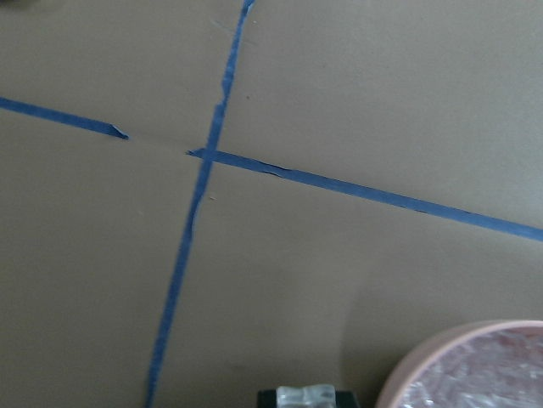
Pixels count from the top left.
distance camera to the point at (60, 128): 35.2cm
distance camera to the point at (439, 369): 28.1cm
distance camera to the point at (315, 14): 35.3cm
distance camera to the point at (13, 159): 35.1cm
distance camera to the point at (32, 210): 34.8cm
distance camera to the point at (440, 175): 34.1cm
